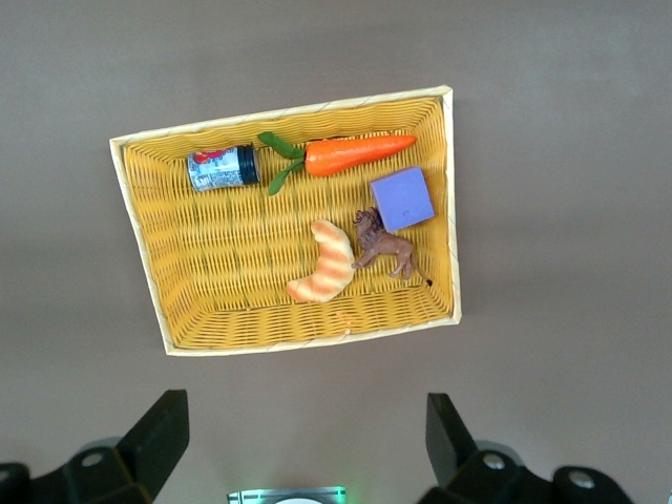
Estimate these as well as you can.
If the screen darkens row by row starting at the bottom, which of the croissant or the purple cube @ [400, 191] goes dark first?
The croissant.
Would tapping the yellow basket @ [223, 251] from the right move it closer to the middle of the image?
No.
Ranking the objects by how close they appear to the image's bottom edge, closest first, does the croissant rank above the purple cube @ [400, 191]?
Yes.
